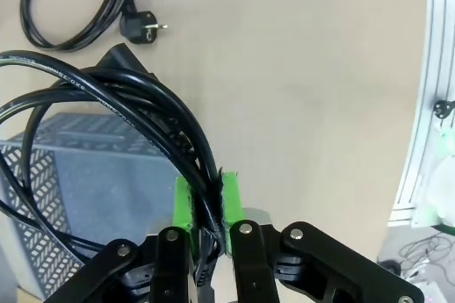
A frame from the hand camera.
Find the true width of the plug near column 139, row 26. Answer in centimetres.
about 3.6 centimeters

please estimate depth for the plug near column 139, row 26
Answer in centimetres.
about 33.3 centimeters

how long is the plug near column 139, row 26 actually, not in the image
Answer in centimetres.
about 5.3 centimeters

